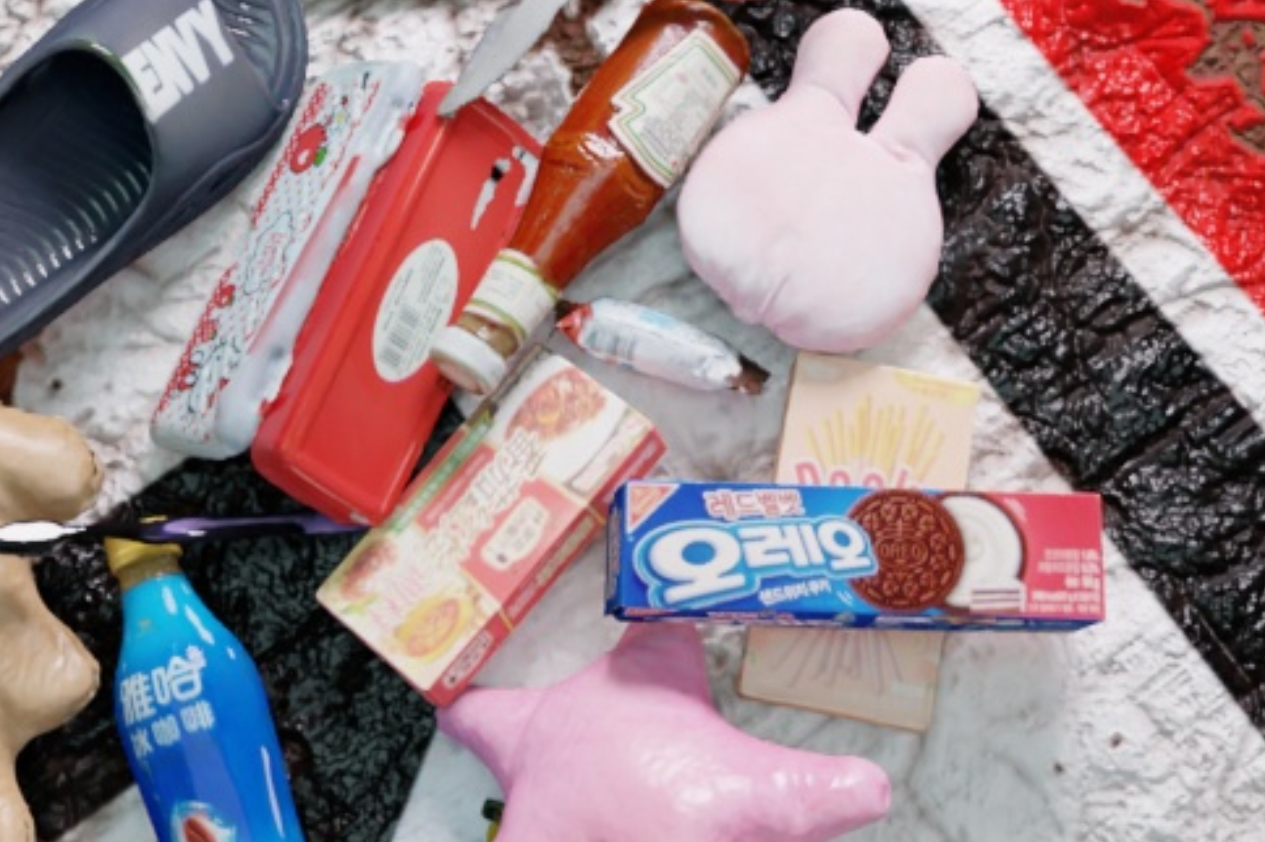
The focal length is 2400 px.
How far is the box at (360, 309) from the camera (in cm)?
108.7
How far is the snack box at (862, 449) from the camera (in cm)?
106.4
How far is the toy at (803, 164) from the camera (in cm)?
109.4
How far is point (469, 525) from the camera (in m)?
1.042
